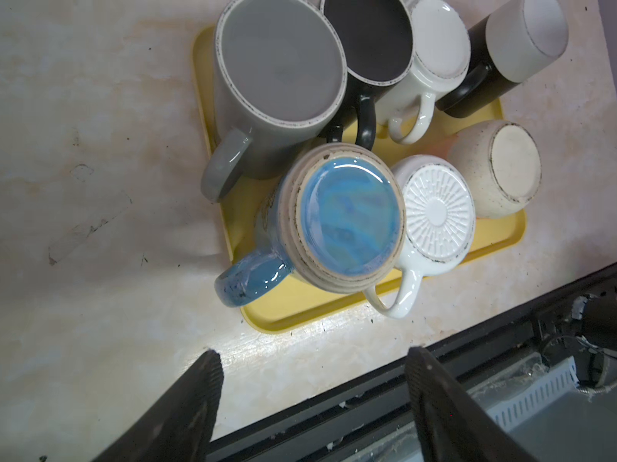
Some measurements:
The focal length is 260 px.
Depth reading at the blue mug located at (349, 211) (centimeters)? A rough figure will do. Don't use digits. Fifteen centimetres.
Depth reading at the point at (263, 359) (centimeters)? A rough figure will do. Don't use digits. Twenty-five centimetres.
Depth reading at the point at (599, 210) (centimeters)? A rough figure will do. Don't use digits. Forty-two centimetres.
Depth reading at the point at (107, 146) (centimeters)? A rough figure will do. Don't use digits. Twenty-one centimetres.
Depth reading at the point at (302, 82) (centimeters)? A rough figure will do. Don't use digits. Fifteen centimetres.
